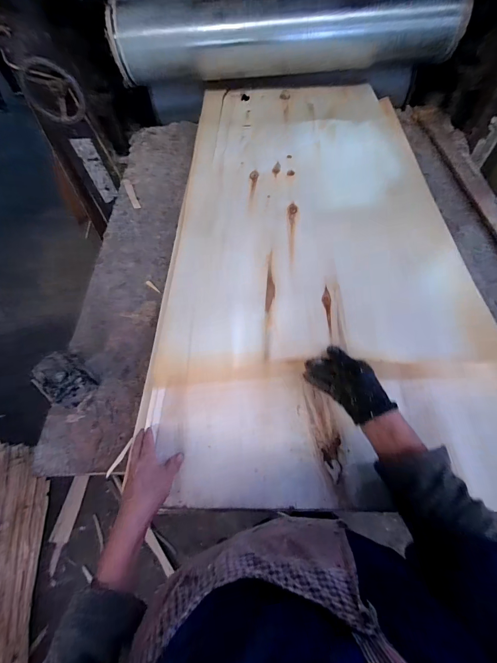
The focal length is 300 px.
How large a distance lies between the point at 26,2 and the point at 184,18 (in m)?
0.419

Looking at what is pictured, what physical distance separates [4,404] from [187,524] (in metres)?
1.244

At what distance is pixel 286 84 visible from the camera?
104.5cm

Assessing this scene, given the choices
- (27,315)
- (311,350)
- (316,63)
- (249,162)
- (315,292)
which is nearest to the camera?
(311,350)

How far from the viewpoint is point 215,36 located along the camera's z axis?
0.879 meters

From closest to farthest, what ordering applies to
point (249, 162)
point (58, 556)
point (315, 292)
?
point (315, 292) < point (249, 162) < point (58, 556)

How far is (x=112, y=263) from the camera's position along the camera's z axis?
0.817 meters

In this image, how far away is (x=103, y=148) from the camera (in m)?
1.024

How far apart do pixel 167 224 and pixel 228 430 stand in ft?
2.133

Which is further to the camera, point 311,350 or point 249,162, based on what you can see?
point 249,162

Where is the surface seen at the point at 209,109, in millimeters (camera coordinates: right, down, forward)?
(-131, -760, 995)

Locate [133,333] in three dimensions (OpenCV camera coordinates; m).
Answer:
(-0.272, 0.003, 0.718)

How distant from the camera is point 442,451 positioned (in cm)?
38.7

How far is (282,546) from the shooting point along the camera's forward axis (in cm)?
33.1

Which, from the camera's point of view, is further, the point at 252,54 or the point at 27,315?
the point at 27,315

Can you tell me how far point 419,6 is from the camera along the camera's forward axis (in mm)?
813

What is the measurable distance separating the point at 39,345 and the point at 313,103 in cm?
208.4

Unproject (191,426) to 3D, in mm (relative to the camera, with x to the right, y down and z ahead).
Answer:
(-97, 161, 517)

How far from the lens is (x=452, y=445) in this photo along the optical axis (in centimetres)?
47.0

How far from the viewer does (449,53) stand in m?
0.862

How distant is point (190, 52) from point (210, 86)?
0.393ft

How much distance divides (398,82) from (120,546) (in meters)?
1.442

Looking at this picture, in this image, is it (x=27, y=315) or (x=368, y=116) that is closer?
(x=368, y=116)
